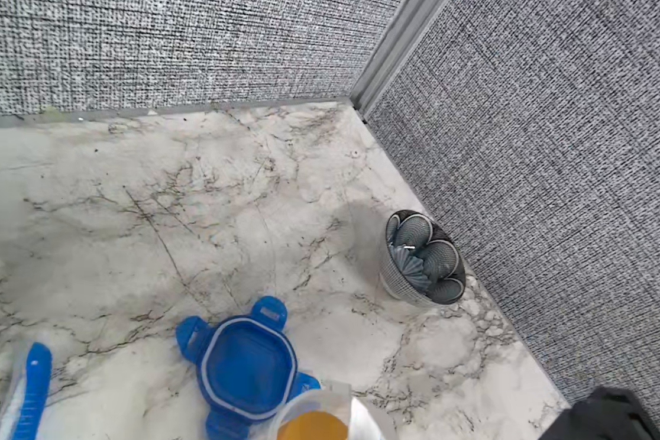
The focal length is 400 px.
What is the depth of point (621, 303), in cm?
52.9
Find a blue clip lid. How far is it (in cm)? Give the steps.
Location: (242, 352)
Opposite edges: (201, 387), (292, 348)
Apparent size = √((292 − 201)² + (387 − 348)²) = 99 px
Physical size ≈ 8.3 cm
Distance = focal length × physical size ÷ apparent size = 400 × 8.3 ÷ 99 = 33.5 cm
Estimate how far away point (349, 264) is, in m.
0.450
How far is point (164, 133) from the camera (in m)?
0.405
